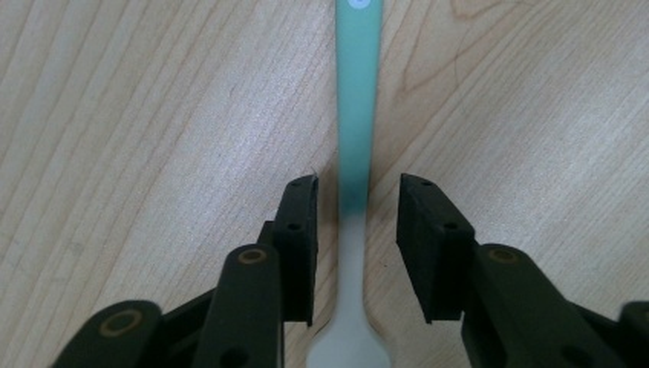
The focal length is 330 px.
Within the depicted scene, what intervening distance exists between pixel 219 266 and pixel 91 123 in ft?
0.225

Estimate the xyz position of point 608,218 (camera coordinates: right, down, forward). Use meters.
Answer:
(0.099, 0.012, 0.115)

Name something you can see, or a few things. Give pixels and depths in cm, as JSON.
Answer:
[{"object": "spoon", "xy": [357, 131], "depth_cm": 11.0}]

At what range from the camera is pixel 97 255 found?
12.6 cm

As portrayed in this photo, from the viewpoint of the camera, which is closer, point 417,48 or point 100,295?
point 417,48

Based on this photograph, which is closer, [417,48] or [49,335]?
[417,48]

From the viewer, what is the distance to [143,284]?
0.418 feet

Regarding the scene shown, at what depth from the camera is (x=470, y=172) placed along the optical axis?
0.115 meters

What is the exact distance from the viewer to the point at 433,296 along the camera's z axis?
0.245ft

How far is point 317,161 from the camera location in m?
0.116

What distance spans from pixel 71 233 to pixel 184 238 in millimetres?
44

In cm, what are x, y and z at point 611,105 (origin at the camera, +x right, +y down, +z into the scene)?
(9.5, -2.6, 10.9)

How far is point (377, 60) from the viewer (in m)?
0.107

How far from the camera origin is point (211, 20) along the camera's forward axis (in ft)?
0.359

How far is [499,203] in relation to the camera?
4.57 inches

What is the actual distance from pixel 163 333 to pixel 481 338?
60 mm

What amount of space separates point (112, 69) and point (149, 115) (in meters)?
0.019
